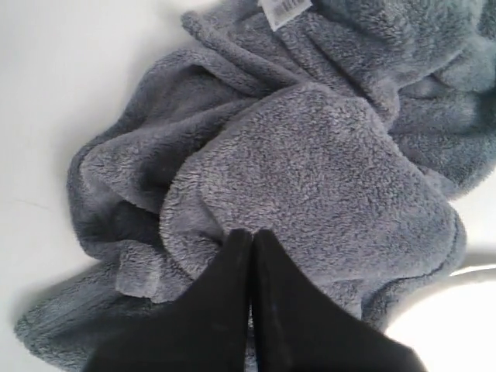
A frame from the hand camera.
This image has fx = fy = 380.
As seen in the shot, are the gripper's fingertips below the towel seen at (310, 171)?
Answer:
Yes.
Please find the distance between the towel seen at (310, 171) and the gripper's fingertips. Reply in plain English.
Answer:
The towel is located 97 mm from the end effector's fingertips.
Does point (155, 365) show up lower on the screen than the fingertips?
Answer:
Yes.
